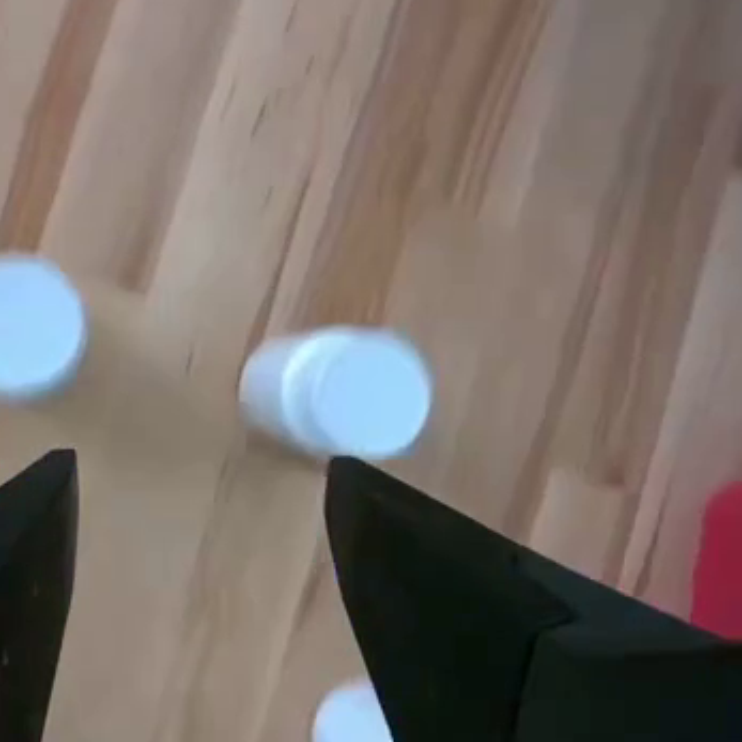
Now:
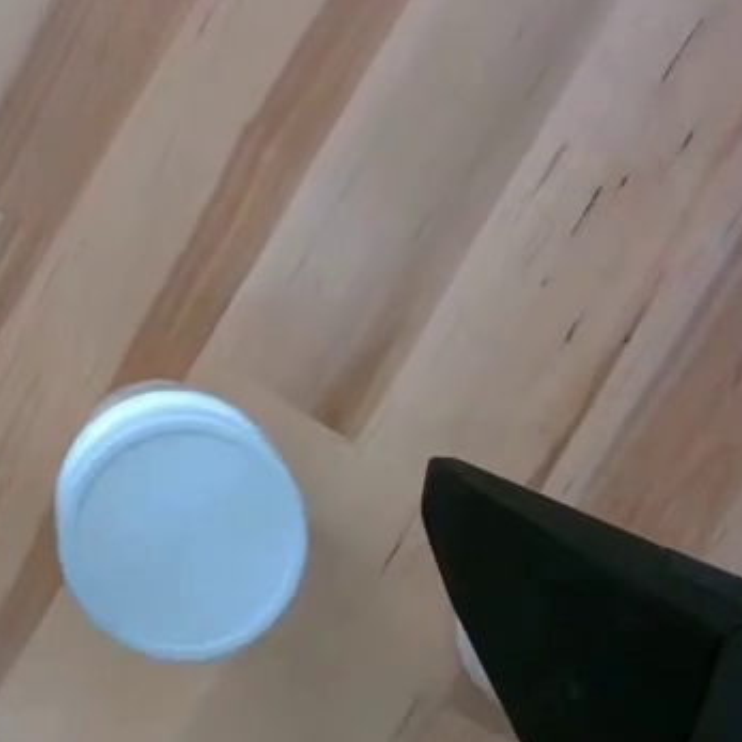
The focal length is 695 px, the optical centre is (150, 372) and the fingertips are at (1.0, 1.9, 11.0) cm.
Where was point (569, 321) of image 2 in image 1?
[264, 191]
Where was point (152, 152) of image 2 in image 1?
out of view
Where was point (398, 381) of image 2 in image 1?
[164, 253]
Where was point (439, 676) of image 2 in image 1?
[237, 437]
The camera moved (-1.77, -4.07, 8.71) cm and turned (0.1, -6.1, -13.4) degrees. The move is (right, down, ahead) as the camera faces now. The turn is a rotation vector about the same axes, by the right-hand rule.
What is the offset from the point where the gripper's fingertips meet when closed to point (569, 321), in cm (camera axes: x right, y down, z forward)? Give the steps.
Match in image 1: (264, 191)
Lens distortion: small
With the camera's turn undone = (264, 191) rotated by (-0.1, 6.1, 13.4) degrees = (381, 228)
Shift in x = 381 - 569 = -188 px
Pixels from centre = 381 - 150 = 231 px
Depth = (focal length × move right - pixels from centre × move ahead) / shift = (695 × (-1.77) - 231 × 8.71) / (-188) = (-1230.15 - 2012.01) / (-188) = -3242.16 / (-188) = 17.2 cm
Right of the camera = (x - centre x) × depth / focal length = (569 - 150) × 17.2 / 695 = 10.4 cm
Down from the camera = (y - centre y) × depth / focal length = (321 - 372) × 17.2 / 695 = -1.3 cm
Offset = (right, down, depth) - fingertips = (10.4, -1.3, 17.2) - (1.0, 1.9, 11.0) = (9.4, -3.2, 6.2) cm
Between the fingers? no
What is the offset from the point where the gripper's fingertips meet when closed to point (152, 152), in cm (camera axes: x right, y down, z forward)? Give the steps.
Match in image 1: out of view, so can't triangulate
Depth ≈ 16.5 cm
Right of the camera = (x - centre x) × depth / focal length = (152 - 150) × 16.5 / 695 = 0.0 cm
Down from the camera = (y - centre y) × depth / focal length = (152 - 372) × 16.5 / 695 = -5.2 cm
Offset = (right, down, depth) - fingertips = (0.0, -5.2, 16.5) - (1.0, 1.9, 11.0) = (-1.0, -7.1, 5.5) cm
Between the fingers? no
